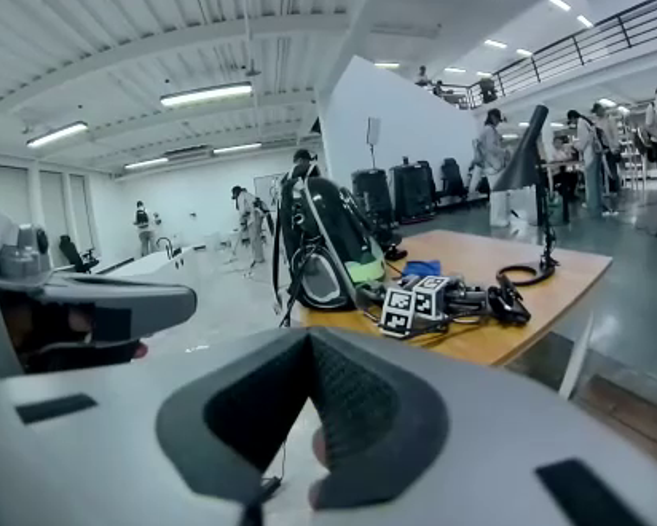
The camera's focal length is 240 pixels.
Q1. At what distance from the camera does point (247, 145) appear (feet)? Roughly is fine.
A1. 14 feet

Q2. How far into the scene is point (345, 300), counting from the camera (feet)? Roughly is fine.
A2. 2 feet

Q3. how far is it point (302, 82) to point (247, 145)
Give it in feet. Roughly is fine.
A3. 6 feet

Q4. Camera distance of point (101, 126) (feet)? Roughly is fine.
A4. 9 feet

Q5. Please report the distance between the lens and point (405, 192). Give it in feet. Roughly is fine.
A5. 13 feet

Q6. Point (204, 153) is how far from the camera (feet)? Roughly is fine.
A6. 13 feet

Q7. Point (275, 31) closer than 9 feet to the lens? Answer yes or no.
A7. Yes

